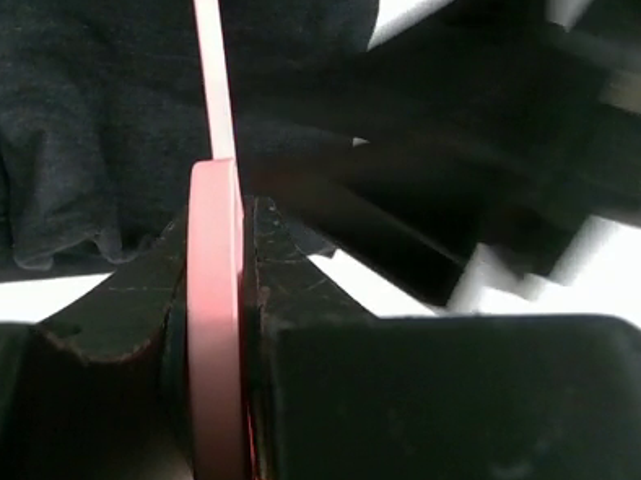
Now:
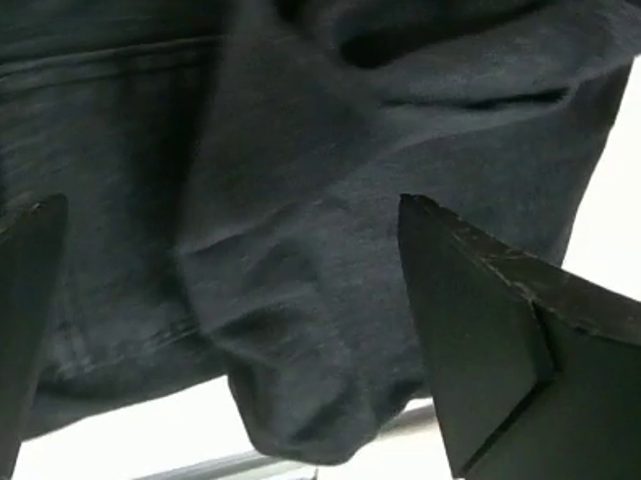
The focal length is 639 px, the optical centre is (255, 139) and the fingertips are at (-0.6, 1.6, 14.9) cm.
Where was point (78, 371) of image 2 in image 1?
out of view
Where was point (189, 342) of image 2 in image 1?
[4, 226]
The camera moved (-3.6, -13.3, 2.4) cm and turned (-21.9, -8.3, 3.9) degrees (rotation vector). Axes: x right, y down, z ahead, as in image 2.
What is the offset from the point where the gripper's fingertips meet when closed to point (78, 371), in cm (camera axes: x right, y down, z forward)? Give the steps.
In image 1: out of view, so can't triangulate
Depth by eye ≈ 21.9 cm
Right of the camera = (x - centre x) * depth / focal length = (78 - 255) * 21.9 / 639 = -6.1 cm
Down from the camera = (y - centre y) * depth / focal length = (371 - 139) * 21.9 / 639 = 8.0 cm
From the fingertips = (right, down, depth) - fingertips = (-6.1, 8.0, 21.9) - (-0.6, 1.6, 14.9) = (-5.5, 6.4, 7.0) cm
Between the fingers? no
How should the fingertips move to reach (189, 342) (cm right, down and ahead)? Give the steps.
In image 1: (4, 226)
Lens distortion: small
With the camera's turn undone = (4, 226) rotated by (21.9, 8.3, -3.9) degrees = (101, -7)
Disparity in y = -7 - 342 = -349 px
Pixels from centre = -7 - 139 = -146 px
Depth = (focal length * move down - pixels from centre * move ahead) / disparity = (639 * (-13.3) - (-146) * 2.4) / (-349) = (-8498.7 - (-350.4)) / (-349) = -8148.3 / (-349) = 23.3 cm
Right of the camera = (x - centre x) * depth / focal length = (189 - 255) * 23.3 / 639 = -2.4 cm
Down from the camera = (y - centre y) * depth / focal length = (342 - 139) * 23.3 / 639 = 7.4 cm
From the fingertips = (right, down, depth) - fingertips = (-2.4, 7.4, 23.3) - (-0.6, 1.6, 14.9) = (-1.8, 5.8, 8.4) cm
Between the fingers? no
